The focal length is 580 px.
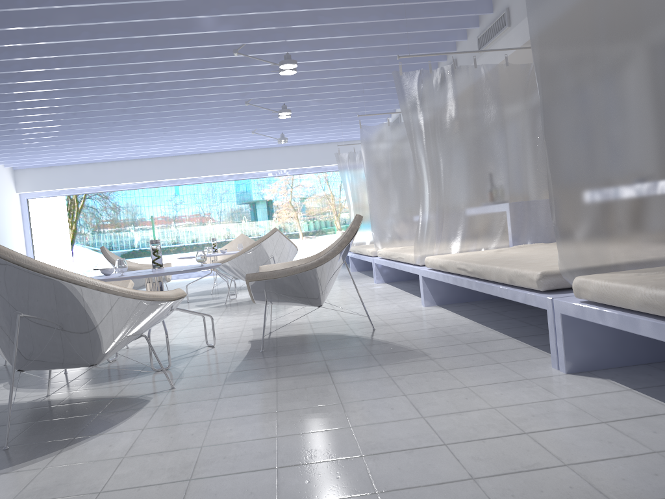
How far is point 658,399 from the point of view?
1.92 m

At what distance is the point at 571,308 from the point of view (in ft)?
7.27

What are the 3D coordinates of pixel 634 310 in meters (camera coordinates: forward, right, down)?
(1.93, 1.01, 0.20)

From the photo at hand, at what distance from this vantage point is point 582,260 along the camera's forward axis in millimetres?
2312

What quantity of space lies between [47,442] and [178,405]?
1.66 ft

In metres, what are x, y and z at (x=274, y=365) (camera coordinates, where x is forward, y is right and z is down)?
(3.00, -0.30, 0.60)

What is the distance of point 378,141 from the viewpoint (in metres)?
6.73

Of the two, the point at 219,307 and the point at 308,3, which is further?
the point at 219,307

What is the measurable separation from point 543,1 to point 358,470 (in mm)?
1926

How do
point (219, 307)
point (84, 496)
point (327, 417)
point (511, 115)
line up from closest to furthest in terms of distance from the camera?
point (84, 496) → point (327, 417) → point (511, 115) → point (219, 307)

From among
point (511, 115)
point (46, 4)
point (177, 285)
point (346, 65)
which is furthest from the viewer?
point (177, 285)

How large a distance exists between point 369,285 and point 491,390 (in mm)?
4413

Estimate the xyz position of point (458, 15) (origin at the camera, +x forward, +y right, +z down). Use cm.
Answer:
(512, 112, -208)

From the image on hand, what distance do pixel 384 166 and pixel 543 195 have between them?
2.42m

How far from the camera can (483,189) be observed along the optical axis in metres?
4.62

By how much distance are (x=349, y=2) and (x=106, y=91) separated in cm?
328

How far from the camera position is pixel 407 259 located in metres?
5.09

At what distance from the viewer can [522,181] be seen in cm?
468

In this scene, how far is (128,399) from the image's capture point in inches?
102

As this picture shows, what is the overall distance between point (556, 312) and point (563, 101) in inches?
34.1

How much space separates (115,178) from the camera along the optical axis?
11.3m

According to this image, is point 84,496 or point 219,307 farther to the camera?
point 219,307
